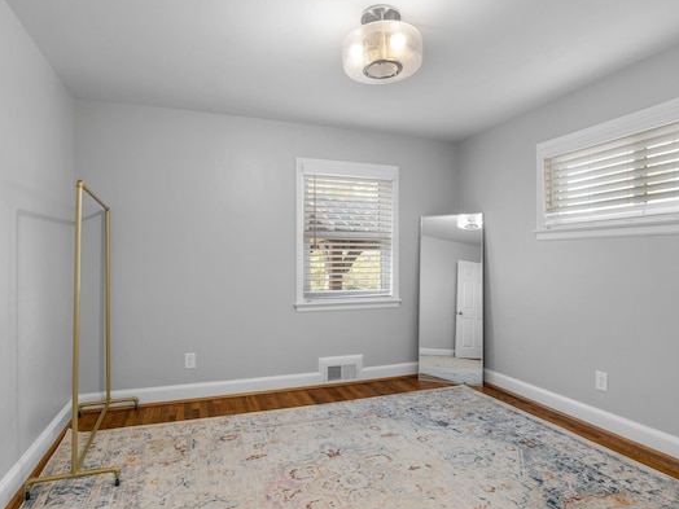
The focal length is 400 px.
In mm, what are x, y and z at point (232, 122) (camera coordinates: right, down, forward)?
(-979, -1206, 3609)

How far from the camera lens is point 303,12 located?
211 centimetres

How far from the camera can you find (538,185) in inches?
136

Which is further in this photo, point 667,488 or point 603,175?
point 603,175

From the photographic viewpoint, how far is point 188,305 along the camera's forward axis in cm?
346

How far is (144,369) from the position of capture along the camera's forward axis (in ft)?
11.0

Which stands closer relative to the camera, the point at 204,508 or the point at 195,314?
the point at 204,508

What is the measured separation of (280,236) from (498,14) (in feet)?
7.94

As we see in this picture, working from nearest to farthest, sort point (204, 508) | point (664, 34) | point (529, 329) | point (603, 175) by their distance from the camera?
1. point (204, 508)
2. point (664, 34)
3. point (603, 175)
4. point (529, 329)

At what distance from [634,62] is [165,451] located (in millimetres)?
3959

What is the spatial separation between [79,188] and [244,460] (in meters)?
1.83

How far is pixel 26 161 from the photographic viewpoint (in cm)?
226

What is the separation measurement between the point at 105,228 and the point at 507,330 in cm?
367

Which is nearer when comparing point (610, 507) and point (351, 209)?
point (610, 507)

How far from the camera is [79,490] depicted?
6.82 feet

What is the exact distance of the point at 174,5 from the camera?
205 cm

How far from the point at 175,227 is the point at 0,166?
1523 millimetres

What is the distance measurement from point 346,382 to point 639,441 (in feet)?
7.52

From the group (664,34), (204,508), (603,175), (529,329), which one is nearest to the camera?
(204,508)

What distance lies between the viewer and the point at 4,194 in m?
1.97

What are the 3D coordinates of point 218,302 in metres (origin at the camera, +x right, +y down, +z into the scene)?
(-1.09, 0.43, 3.55)

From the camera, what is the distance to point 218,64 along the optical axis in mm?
2656

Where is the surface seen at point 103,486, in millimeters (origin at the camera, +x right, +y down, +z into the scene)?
(-1276, 1250, 2123)
